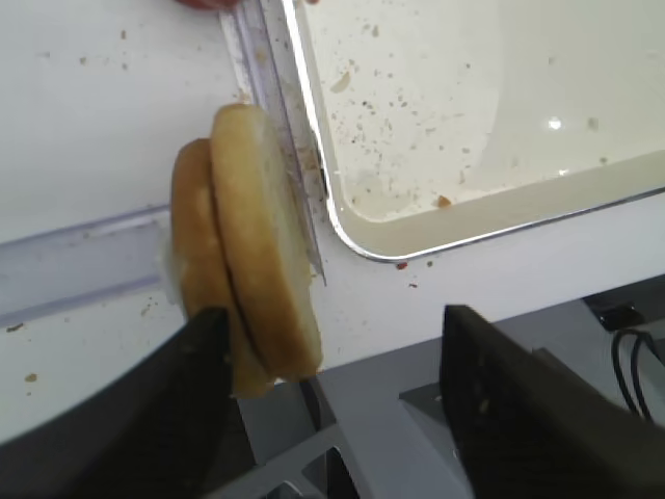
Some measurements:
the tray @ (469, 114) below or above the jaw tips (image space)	above
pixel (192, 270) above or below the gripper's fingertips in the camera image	above
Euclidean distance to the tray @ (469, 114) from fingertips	5.7 inches
